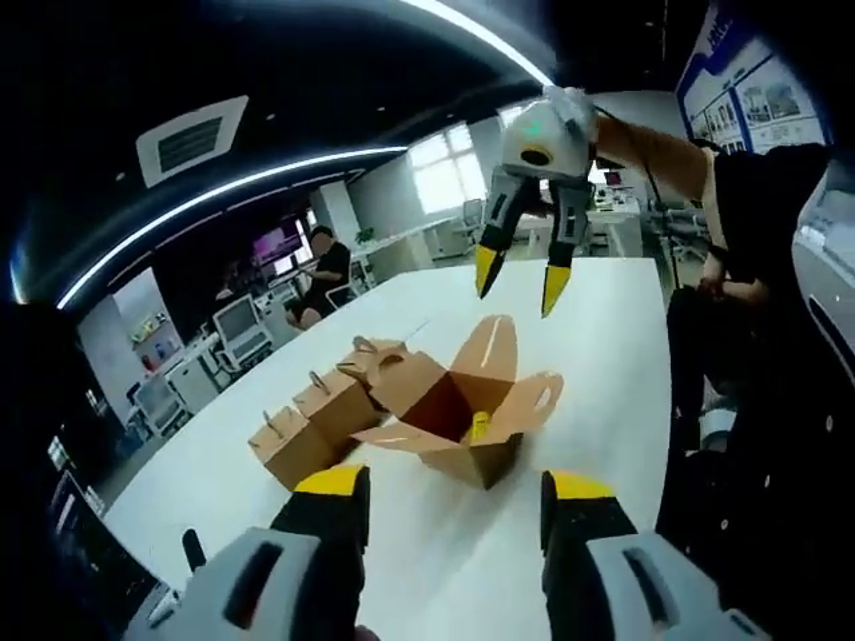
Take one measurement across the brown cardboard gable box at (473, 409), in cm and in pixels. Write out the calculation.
Actual size ≈ 18.2 cm
Edge pixels: (404, 354), (517, 445)
Size in the image = √((517 − 404)² + (445 − 354)²) = 145 px
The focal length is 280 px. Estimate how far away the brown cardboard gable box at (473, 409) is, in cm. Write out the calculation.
Depth = focal length × actual size ÷ size in the image = 280 × 18.2 ÷ 145 = 35.1 cm
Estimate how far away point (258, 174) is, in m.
2.704
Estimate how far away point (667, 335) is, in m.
0.392
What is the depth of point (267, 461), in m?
0.291
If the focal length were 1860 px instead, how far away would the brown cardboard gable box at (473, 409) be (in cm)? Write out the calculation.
Depth = focal length × actual size ÷ size in the image = 1860 × 18.2 ÷ 145 = 233.5 cm
